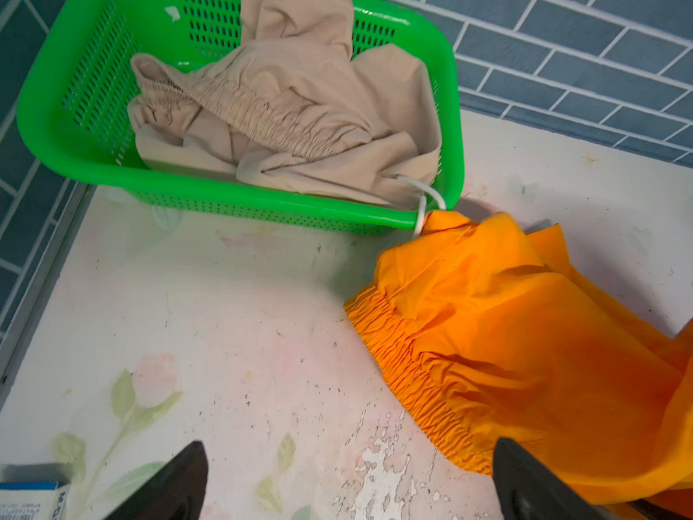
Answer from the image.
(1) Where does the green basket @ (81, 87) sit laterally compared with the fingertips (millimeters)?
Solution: left: 240
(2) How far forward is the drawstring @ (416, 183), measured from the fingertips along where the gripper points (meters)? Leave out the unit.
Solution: 0.237
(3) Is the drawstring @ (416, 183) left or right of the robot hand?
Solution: right
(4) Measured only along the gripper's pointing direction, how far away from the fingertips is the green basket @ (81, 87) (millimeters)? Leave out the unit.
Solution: 253
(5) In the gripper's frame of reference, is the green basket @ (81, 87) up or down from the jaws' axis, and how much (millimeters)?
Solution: up: 117
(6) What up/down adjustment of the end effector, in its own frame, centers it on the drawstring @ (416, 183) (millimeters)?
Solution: up: 39
